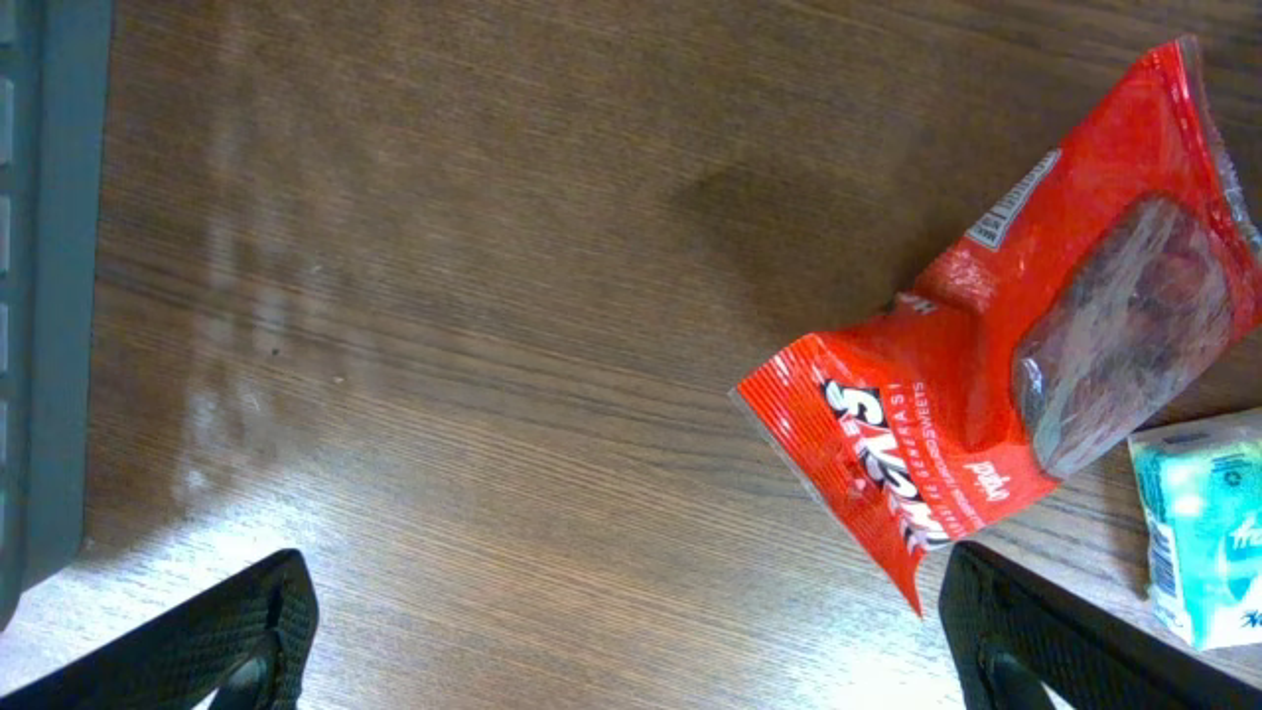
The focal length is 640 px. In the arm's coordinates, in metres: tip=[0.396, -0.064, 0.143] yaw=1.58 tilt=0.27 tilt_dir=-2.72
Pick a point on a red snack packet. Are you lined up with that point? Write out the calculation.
Red snack packet: at (935, 411)
Where the gripper would land: (674, 364)
Gap right in the image: about 0.077 m
Gap up in the image: about 0.001 m
Image right, in the arm's axes = (cos(yaw), sin(yaw)) = (cos(1.58), sin(1.58)) = (-0.009, 1.000)
Image up, in the arm's axes = (-sin(yaw), cos(yaw)) = (-1.000, -0.009)
Move = gap right * image right + gap up * image up = 0.077 * (-0.009, 1.000) + 0.001 * (-1.000, -0.009) = (-0.002, 0.077) m
Goal = tip + move = (0.396, -0.064) + (-0.002, 0.077) = (0.394, 0.013) m
Length of the move = sqrt((-0.002)^2 + 0.077^2) = 0.077 m
Lined up (within 0.02 m)? 0.077 >= 0.02, so no
